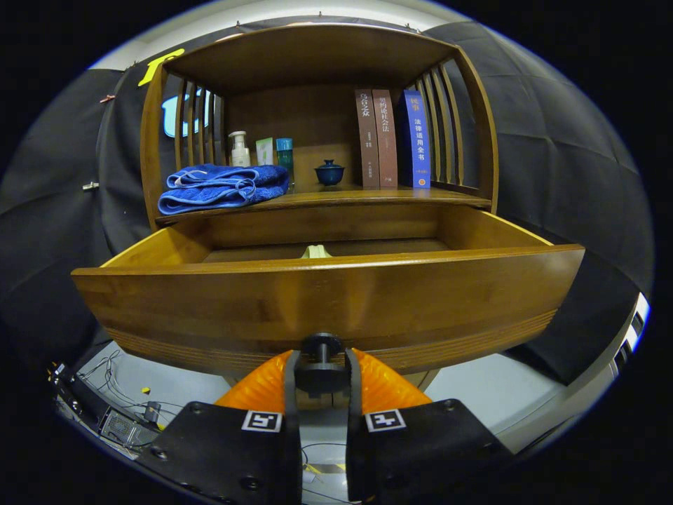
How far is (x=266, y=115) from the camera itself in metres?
0.51

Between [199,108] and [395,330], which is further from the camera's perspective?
[199,108]

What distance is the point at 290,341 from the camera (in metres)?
0.14

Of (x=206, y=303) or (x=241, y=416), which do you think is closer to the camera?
(x=241, y=416)

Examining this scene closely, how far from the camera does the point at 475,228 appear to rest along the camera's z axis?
30.0 cm

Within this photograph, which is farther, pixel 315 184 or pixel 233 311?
pixel 315 184

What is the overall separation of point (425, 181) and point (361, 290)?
40.2 cm

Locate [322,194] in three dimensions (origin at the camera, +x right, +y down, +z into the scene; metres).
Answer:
(-0.022, -0.103, 0.345)

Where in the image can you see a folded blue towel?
(221, 186)

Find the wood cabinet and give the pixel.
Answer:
[151, 140]

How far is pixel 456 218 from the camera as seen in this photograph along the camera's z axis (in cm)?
34.5

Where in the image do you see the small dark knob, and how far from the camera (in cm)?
[321,347], 13.1 cm

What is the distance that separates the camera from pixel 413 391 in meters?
0.08

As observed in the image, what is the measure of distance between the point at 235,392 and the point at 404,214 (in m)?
0.38

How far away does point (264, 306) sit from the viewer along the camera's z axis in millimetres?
129

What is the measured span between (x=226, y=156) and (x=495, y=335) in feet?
2.23

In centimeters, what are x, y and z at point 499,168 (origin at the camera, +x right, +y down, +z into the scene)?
(64.2, -38.4, 67.2)

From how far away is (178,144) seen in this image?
1.014ft

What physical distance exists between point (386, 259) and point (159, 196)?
1.184ft

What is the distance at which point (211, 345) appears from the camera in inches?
5.53
